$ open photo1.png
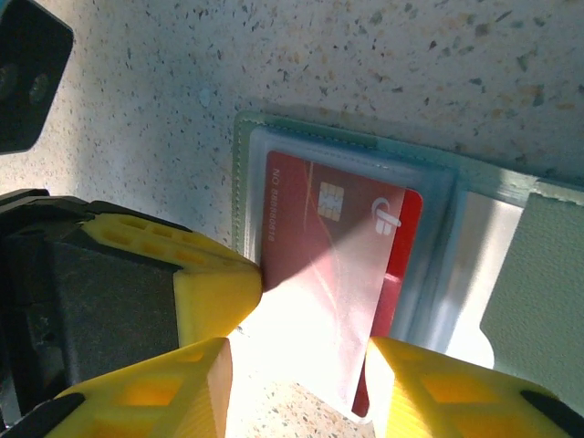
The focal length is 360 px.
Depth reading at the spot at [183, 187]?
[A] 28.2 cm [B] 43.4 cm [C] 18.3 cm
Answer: [C]
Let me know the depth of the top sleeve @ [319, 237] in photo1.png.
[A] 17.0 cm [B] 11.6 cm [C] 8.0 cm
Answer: [B]
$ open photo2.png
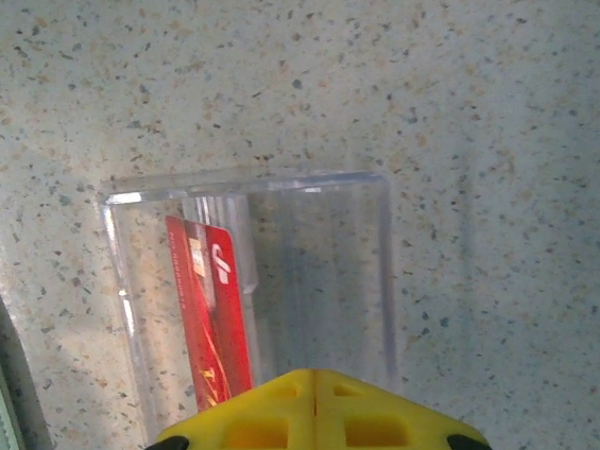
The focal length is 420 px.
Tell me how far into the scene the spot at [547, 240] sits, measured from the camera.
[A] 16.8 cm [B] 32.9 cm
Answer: [A]
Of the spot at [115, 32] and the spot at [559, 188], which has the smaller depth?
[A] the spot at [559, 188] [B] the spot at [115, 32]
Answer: [B]
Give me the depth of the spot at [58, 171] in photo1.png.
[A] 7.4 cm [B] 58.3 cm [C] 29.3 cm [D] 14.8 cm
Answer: [C]
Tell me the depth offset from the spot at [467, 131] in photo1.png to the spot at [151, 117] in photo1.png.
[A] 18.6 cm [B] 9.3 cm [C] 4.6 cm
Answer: [B]
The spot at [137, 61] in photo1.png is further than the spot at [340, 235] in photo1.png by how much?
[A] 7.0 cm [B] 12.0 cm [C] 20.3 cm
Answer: [A]
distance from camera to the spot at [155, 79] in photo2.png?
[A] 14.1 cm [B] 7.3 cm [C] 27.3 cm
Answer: [A]
